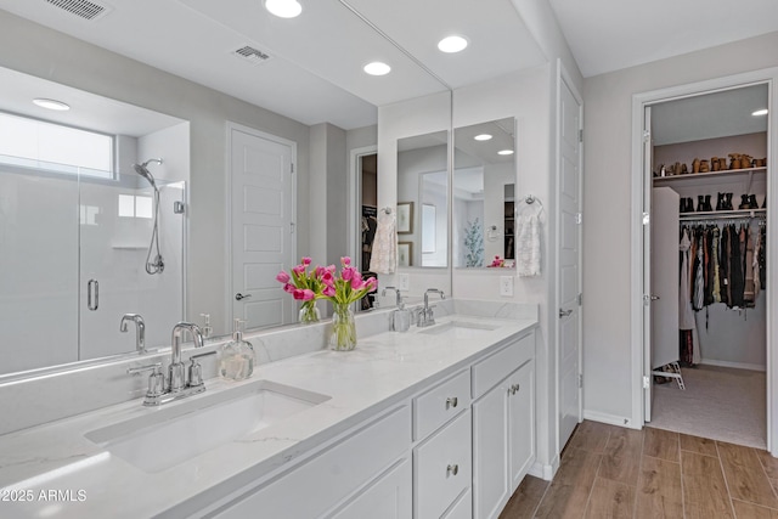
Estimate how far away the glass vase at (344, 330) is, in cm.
170.6
